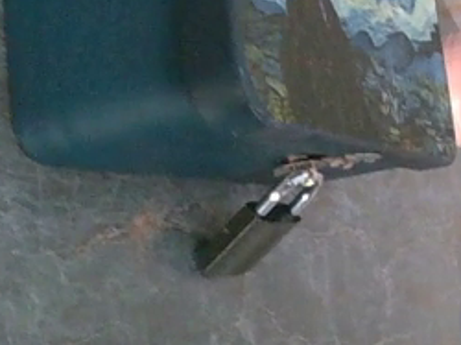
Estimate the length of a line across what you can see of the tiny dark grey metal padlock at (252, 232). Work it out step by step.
True span ≈ 5.3 cm
Edges: (205, 274), (319, 174)
Span in pixels = √((319 - 205)² + (274 - 174)²) = 152 px
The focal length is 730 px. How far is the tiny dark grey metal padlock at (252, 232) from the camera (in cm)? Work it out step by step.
Depth = focal length × true span / span in pixels = 730 × 5.3 / 152 = 25.5 cm
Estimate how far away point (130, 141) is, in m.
0.187
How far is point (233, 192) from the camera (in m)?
0.287
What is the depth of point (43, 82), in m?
0.189
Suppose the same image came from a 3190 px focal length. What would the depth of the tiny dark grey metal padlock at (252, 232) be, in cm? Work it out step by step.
Depth = focal length × true span / span in pixels = 3190 × 5.3 / 152 = 111.2 cm
